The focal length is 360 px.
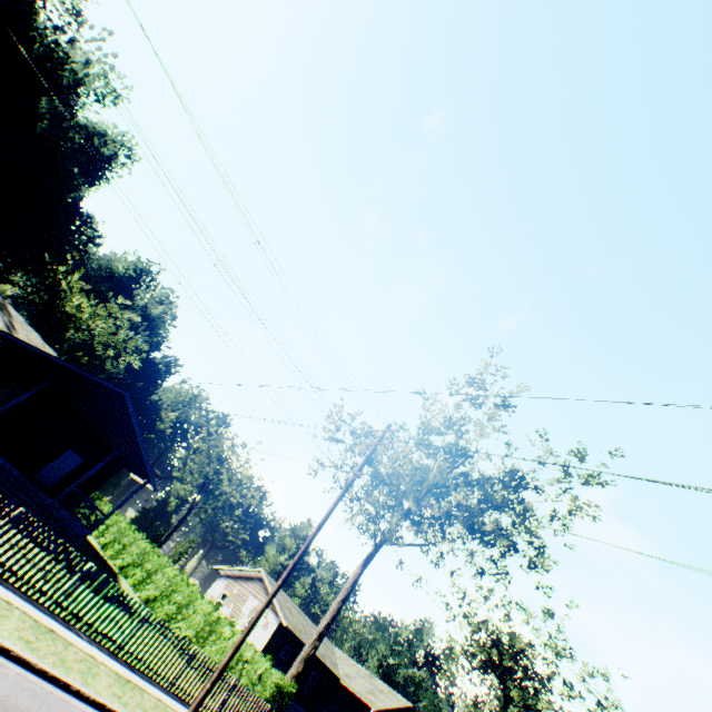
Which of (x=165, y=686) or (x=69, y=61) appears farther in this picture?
(x=69, y=61)

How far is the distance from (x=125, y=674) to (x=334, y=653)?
36186 millimetres

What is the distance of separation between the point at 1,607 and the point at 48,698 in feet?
7.78

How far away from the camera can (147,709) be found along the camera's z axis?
8.89m

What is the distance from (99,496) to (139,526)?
1989 inches

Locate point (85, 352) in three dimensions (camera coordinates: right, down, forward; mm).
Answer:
(-44515, -640, 58500)

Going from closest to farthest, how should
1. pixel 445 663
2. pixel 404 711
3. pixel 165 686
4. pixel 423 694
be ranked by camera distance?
pixel 165 686 → pixel 404 711 → pixel 423 694 → pixel 445 663

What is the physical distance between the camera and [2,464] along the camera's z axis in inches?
642

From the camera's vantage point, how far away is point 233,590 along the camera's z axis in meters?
34.2

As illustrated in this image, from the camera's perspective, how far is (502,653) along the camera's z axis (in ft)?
129

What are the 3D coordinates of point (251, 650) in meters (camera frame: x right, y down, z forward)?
(-4.83, 13.68, 16.55)

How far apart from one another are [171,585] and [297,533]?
199 feet

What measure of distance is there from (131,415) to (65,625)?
487 inches

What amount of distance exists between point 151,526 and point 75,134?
243 feet

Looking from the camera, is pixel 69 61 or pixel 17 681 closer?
pixel 17 681

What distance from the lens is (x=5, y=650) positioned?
6438mm

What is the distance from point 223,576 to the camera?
36.2 m

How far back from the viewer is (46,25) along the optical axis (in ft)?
138

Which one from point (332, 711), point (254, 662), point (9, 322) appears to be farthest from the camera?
point (332, 711)

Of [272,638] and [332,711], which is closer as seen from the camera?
[272,638]

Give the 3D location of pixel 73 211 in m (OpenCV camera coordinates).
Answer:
(-39.29, -20.07, 49.59)

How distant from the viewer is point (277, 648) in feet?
96.4

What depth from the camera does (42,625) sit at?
27.1ft
